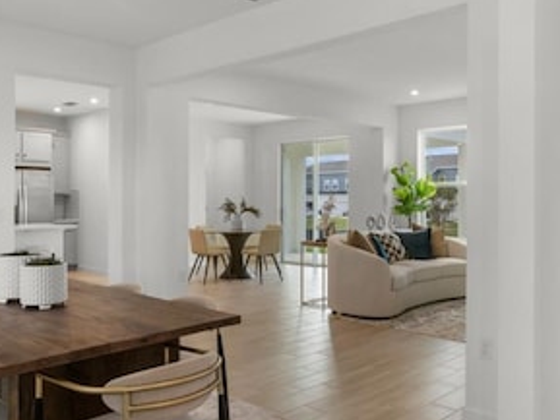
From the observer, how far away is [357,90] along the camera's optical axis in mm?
7964

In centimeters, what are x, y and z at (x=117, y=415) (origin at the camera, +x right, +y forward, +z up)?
(-59, 223, -76)

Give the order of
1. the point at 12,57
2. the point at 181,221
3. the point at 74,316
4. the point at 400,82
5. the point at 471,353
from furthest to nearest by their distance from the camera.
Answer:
the point at 400,82
the point at 181,221
the point at 12,57
the point at 471,353
the point at 74,316

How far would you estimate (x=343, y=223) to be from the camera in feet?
34.4

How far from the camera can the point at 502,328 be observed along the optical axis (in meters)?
2.64

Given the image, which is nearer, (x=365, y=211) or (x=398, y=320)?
(x=398, y=320)

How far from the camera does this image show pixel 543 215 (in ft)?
8.40

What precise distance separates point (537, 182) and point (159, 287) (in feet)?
13.9

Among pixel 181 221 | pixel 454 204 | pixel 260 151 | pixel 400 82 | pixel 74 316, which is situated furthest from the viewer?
pixel 260 151

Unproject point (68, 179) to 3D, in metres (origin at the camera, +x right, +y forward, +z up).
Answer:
(-3.72, 10.59, 0.57)

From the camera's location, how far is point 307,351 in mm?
4810

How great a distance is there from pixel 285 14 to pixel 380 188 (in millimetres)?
5133

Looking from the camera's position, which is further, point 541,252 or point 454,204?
point 454,204

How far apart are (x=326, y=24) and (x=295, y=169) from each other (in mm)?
7290

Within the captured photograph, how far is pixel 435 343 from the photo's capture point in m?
4.94

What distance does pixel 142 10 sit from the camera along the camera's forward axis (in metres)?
4.66

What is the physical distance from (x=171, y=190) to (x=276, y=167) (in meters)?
5.22

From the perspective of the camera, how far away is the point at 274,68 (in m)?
6.66

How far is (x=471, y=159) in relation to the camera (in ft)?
10.5

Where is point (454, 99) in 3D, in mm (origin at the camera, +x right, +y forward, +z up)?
(2652, 8406, 1673)

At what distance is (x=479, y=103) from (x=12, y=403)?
2.59 m

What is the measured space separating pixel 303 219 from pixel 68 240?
13.9ft
